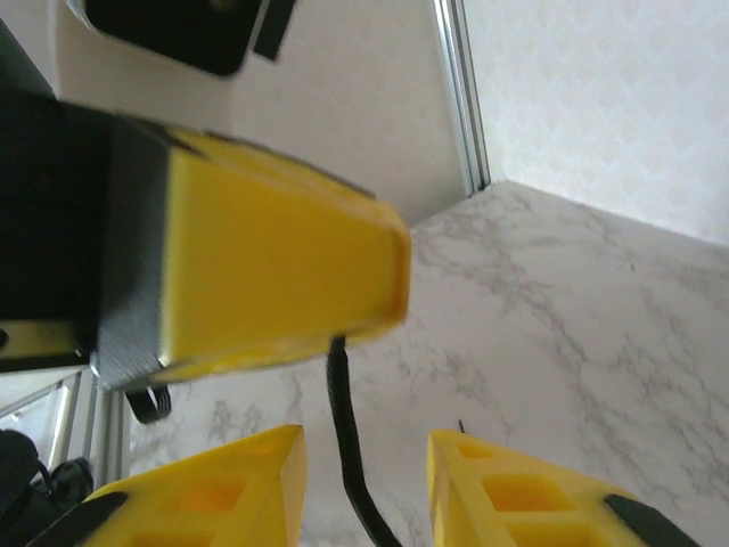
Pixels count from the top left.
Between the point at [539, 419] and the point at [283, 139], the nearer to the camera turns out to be the point at [539, 419].
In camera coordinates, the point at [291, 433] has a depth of 8.5 cm.
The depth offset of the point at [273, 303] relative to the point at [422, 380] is -41.6 cm.
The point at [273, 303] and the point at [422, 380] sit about 43.6 cm from each other.
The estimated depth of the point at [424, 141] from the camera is 81.4 cm.
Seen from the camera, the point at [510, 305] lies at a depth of 54.0 cm.
